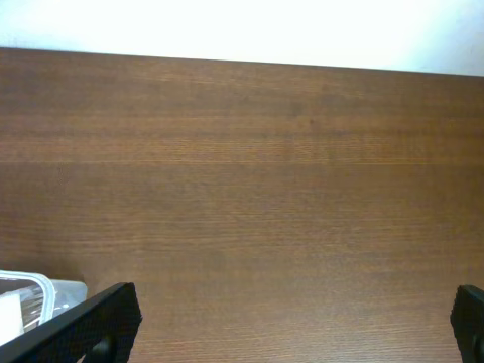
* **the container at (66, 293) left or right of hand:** Left
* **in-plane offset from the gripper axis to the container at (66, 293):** Left by 21.1 centimetres, then down by 15.0 centimetres
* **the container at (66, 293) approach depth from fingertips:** 15.7 centimetres
